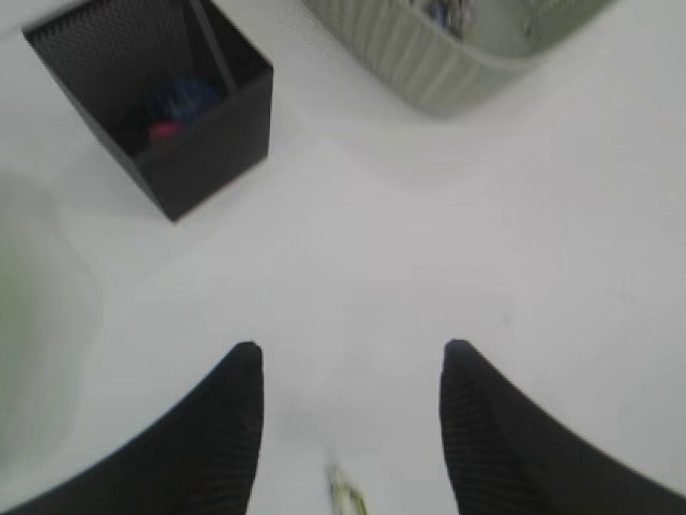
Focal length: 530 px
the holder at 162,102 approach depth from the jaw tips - 7.3 in.
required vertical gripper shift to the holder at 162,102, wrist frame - Up: 1.6 in.
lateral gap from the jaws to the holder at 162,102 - Left: 3.9 in.
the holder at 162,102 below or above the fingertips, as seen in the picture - Above.
